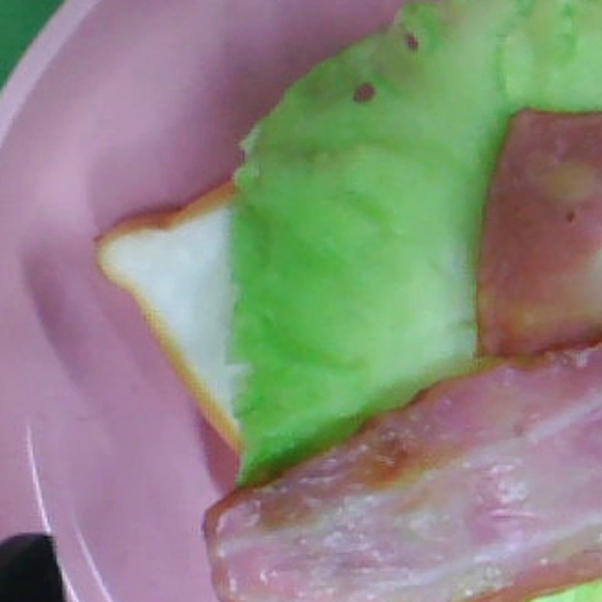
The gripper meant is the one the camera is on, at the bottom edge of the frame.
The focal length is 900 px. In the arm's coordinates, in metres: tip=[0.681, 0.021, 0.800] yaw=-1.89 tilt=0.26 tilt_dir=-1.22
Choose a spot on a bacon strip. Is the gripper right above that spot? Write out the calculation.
Bacon strip: at (533, 477)
Where the gripper would land: (344, 500)
Error right in the image ≈ 0.033 m
Error up in the image ≈ 0.002 m
Image right, in the arm's axes = (cos(yaw), sin(yaw)) = (cos(-1.89), sin(-1.89)) = (-0.314, -0.949)
Image up, in the arm's axes = (-sin(yaw), cos(yaw)) = (0.949, -0.314)
Move = error right × image right + error up × image up = 0.033 × (-0.314, -0.949) + 0.002 × (0.949, -0.314) = (-0.008, -0.032) m
Target = tip + move = (0.681, 0.021) + (-0.008, -0.032) = (0.673, -0.011) m
Length of the move = √((-0.008)² + (-0.032)²) = 0.033 m
Lined up (within 0.02 m)? 0.033 ≥ 0.02, so no
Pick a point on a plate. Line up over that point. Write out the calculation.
Plate: at (59, 424)
Where the gripper would land: (344, 500)
Error right in the image ≈ -0.048 m
Error up in the image ≈ 0.009 m
Image right, in the arm's axes = (cos(yaw), sin(yaw)) = (cos(-1.89), sin(-1.89)) = (-0.314, -0.949)
Image up, in the arm's axes = (-sin(yaw), cos(yaw)) = (0.949, -0.314)
Move = error right × image right + error up × image up = -0.048 × (-0.314, -0.949) + 0.009 × (0.949, -0.314) = (0.024, 0.043) m
Target = tip + move = (0.681, 0.021) + (0.024, 0.043) = (0.705, 0.064) m
Length of the move = √(0.024² + 0.043²) = 0.049 m
Lined up to begin with (within 0.02 m)? 0.049 ≥ 0.02, so no
